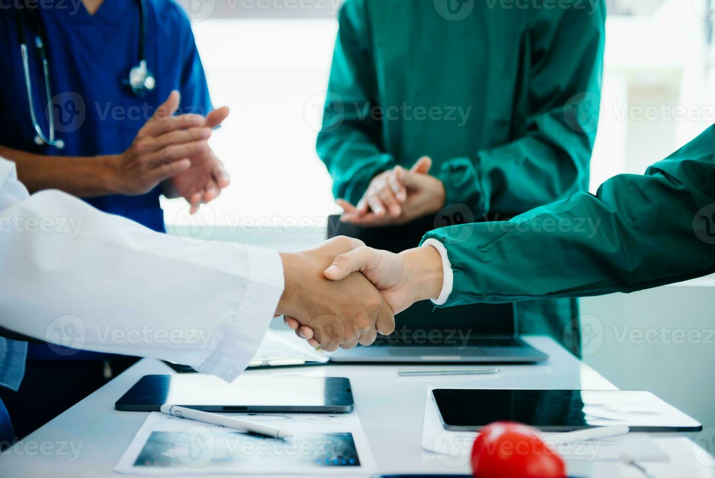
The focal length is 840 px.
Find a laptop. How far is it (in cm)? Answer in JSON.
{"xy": [432, 320], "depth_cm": 127.2}
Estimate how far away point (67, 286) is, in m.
0.849
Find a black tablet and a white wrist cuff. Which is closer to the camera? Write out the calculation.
Black tablet: pixel (558, 410), depth ≈ 87.7 cm
White wrist cuff: pixel (444, 271), depth ≈ 100.7 cm
Comparison: 87.7 < 100.7
Closer: black tablet
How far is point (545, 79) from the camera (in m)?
1.456
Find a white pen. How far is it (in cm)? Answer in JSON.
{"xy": [224, 421], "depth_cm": 84.1}
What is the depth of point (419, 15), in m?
1.524
